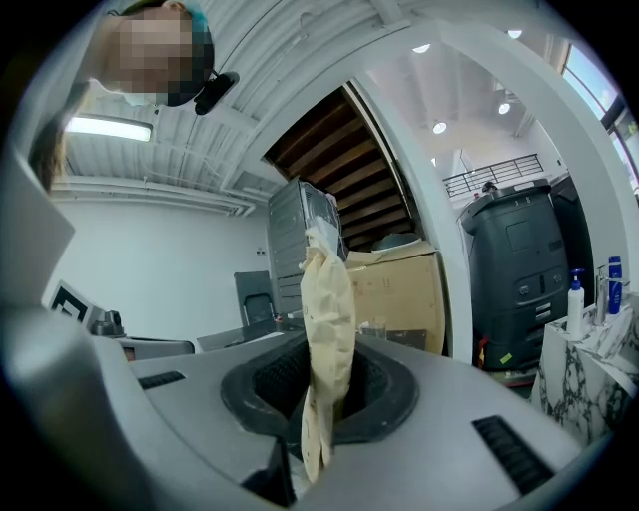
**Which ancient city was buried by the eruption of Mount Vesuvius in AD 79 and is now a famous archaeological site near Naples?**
The city was Pompeii.

**how far is the surface at (248, 164) from the surface at (409, 218) in real life
Use millimetres. Digits only.**
2397

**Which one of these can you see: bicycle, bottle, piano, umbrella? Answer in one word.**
Bottle

**What is the depth value of the cream cloth at pixel (326, 299)? Use millimetres. Digits only.**
78

**What distance is there between the surface at (260, 225) and the cream cloth at pixel (326, 299)? Use millimetres. Digits only.**
3241

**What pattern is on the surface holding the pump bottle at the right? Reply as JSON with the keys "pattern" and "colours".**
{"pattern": "marble veining", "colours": ["white", "black"]}

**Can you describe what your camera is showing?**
A cream cloth hangs in front of a grey surface with a dark opening, in a white-walled room with a cardboard box, a large dark bin and a person at the upper left.

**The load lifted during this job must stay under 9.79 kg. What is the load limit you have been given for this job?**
The load must stay under 9.79 kg.

